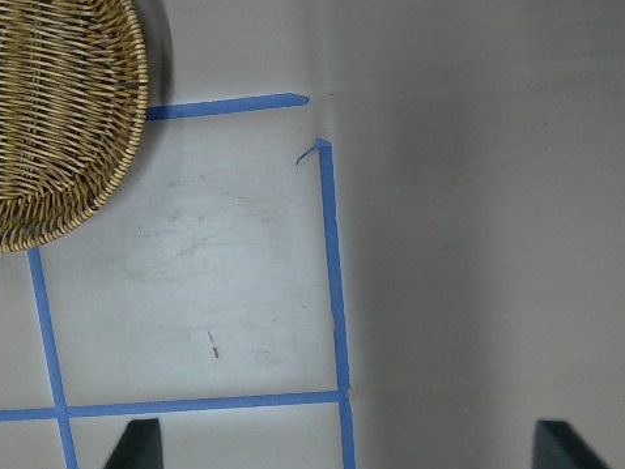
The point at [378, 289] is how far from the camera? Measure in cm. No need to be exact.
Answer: It's 47 centimetres away.
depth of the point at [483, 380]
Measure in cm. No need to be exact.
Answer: Looks like 48 centimetres.
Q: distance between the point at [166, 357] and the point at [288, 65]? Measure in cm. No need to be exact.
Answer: 25 centimetres
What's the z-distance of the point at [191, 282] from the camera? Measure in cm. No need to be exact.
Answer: Approximately 47 centimetres.
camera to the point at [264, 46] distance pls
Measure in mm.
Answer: Roughly 435 millimetres.
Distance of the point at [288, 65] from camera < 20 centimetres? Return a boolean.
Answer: False
